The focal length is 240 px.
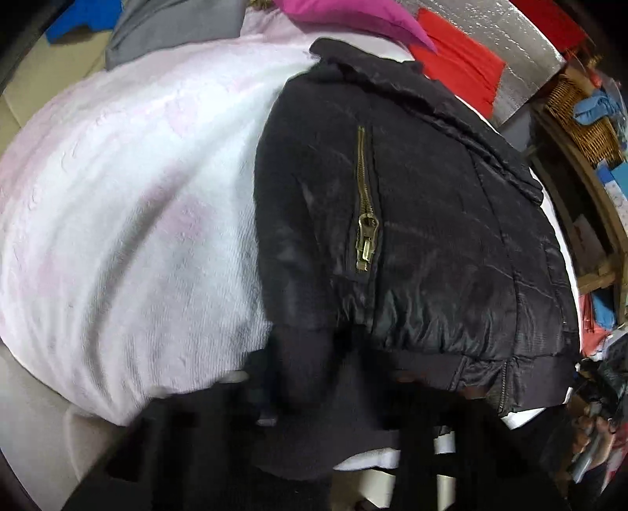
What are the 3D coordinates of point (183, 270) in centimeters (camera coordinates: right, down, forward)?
(-8.4, 0.1, 13.9)

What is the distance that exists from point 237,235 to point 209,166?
2.74 inches

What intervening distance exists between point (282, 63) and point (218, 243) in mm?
325

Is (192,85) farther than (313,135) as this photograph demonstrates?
Yes

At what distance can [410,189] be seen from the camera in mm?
163

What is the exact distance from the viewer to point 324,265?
0.400ft

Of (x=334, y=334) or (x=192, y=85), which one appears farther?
(x=192, y=85)

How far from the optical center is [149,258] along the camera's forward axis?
13.4 cm

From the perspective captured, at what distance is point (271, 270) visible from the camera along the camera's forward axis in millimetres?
120

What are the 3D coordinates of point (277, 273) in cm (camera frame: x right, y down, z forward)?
(-1.8, 0.3, 11.8)

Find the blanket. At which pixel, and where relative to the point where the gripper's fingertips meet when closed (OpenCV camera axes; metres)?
[130,219], offset (-0.135, -0.070, 0.008)

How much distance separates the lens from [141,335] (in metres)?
0.116

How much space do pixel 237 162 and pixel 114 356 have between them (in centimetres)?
17.2

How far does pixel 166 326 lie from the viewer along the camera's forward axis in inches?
4.87

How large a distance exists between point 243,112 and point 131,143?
0.118m

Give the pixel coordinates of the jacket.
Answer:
(412, 244)

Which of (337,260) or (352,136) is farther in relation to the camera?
(352,136)

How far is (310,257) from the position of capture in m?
0.119

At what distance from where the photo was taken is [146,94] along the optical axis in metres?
0.186
